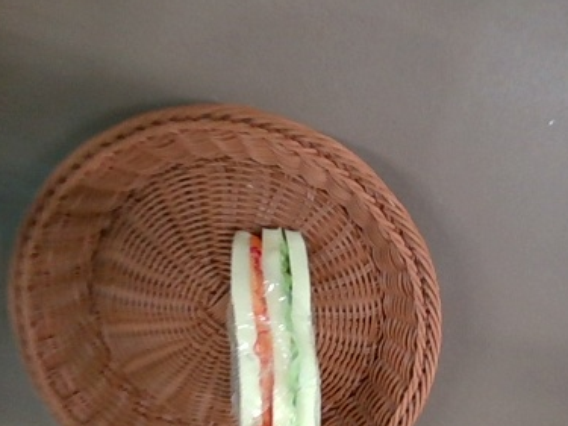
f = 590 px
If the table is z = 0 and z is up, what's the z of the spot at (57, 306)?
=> 3.2 centimetres
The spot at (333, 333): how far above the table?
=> 1.7 centimetres
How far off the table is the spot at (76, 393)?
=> 3.8 centimetres
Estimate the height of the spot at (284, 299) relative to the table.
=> 6.4 centimetres
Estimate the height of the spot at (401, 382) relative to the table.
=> 4.6 centimetres
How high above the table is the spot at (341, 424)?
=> 2.7 centimetres
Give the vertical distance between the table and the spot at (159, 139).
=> 3.8 centimetres
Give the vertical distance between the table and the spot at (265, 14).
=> 0.0 centimetres
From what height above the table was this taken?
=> 41.2 centimetres
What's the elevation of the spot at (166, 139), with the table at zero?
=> 3.6 centimetres
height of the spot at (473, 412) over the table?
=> 0.0 centimetres
